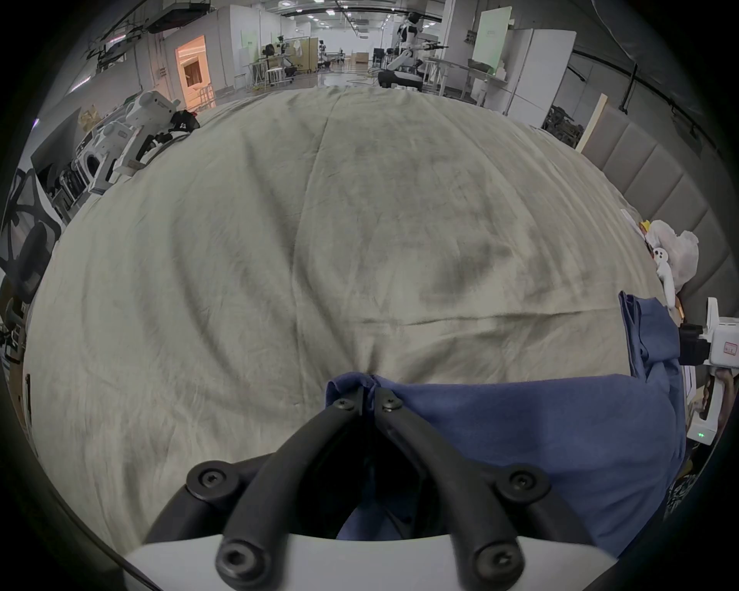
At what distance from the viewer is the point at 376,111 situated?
292mm

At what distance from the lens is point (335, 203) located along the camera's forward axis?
153 mm

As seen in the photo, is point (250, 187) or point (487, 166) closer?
point (250, 187)

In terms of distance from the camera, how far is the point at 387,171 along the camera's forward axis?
7.06 inches

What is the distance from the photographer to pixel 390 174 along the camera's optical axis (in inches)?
6.95

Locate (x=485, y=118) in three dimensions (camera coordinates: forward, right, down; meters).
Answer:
(0.390, 0.301, -0.463)

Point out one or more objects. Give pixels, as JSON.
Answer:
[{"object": "shirt", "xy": [520, 432]}]

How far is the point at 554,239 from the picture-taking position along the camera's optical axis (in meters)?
0.16

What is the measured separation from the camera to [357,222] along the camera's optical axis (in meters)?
0.15

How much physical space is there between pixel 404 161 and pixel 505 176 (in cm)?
13.5

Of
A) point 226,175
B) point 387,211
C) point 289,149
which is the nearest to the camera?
point 387,211

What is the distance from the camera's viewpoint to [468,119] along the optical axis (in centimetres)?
34.1

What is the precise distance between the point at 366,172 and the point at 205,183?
0.17 meters

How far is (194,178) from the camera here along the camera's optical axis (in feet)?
0.57

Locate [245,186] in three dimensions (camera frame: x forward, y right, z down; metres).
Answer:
(0.160, -0.112, -0.098)

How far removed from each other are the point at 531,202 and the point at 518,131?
1.487 feet

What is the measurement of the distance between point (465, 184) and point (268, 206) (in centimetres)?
18.1

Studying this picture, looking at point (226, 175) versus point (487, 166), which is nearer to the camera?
point (226, 175)
